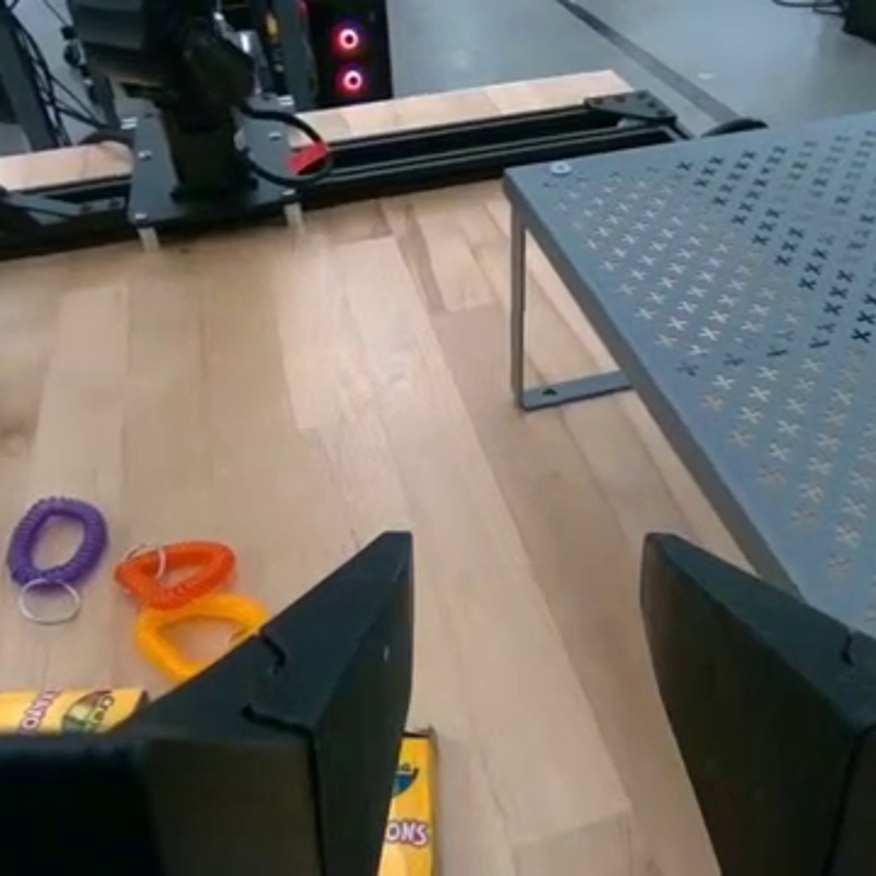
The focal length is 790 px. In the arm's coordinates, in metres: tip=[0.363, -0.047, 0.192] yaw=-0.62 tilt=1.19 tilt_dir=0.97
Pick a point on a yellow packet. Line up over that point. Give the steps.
Yellow packet: at (25, 709)
Spot straight below the gripper: below the picture
Offset right in the picture ≈ -0.186 m
Offset up in the picture ≈ 0.080 m
Picture right, in the arm's axes = (cos(yaw), sin(yaw)) = (cos(-0.62), sin(-0.62)) = (0.814, -0.581)
Picture up, in the arm's axes = (-sin(yaw), cos(yaw)) = (0.581, 0.814)
Move = offset right × picture right + offset up × picture up = -0.186 × (0.814, -0.581) + 0.080 × (0.581, 0.814) = (-0.105, 0.173) m
Target = tip + move = (0.363, -0.047) + (-0.105, 0.173) = (0.258, 0.126) m
Distance to move = √((-0.105)² + 0.173²) = 0.202 m
Lined up before the move (within 0.02 m)? 0.202 ≥ 0.02, so no
